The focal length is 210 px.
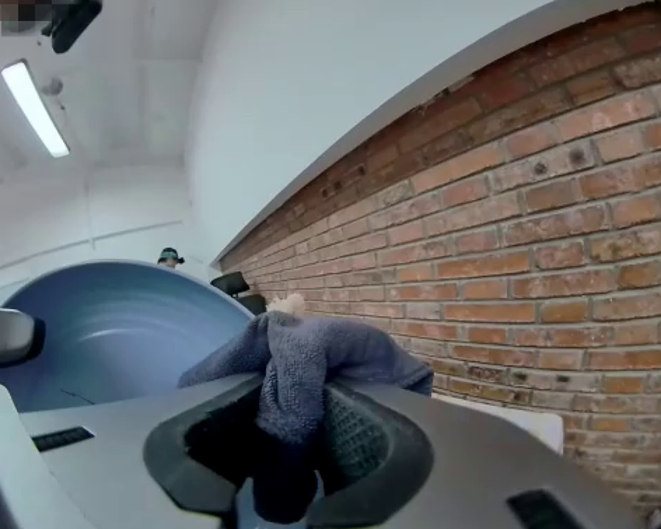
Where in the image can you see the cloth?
[294, 377]

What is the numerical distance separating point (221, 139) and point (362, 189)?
1.158 meters

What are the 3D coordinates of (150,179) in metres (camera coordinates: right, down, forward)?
(-2.627, -1.306, 2.322)

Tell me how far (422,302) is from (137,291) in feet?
2.192

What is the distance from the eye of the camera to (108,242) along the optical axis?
6.217ft

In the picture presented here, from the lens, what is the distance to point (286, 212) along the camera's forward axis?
42.85 inches

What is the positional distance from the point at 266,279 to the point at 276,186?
33.20 inches

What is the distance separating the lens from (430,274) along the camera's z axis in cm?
59.0

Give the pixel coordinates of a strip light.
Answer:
(35,107)

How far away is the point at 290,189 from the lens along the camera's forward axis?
831 mm

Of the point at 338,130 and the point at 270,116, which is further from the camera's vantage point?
the point at 270,116

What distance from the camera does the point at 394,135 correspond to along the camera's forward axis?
56.4cm

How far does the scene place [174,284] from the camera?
0.111 m

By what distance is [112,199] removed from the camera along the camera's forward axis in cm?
195.3

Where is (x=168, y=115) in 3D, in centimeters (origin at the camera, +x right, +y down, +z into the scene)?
(-189.2, -187.7, 178.9)

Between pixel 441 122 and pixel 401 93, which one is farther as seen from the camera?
pixel 441 122

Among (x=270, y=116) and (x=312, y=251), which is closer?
(x=270, y=116)

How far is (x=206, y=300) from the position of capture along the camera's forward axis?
0.388ft

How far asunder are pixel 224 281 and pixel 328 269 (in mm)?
1110
